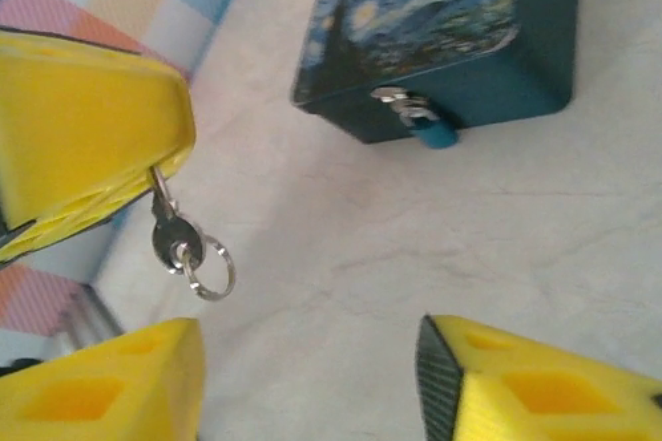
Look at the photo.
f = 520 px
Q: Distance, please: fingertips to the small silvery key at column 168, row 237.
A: around 42 mm
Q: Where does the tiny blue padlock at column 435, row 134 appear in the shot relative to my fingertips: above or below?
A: above
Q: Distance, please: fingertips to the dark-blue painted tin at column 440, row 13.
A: around 248 mm
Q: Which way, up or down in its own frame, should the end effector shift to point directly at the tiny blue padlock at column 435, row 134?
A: down
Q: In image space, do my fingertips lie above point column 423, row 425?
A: yes
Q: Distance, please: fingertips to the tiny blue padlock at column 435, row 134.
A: around 269 mm
